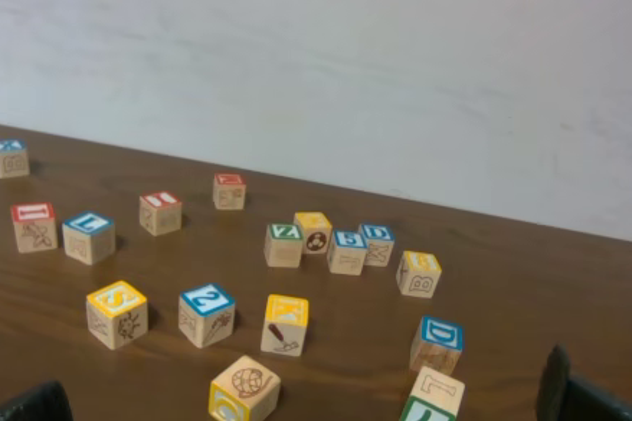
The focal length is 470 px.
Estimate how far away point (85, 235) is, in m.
0.377
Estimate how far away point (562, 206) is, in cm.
61.6
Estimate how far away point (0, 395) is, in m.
0.276
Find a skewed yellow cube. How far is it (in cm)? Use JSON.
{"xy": [115, 304], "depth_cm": 31.3}
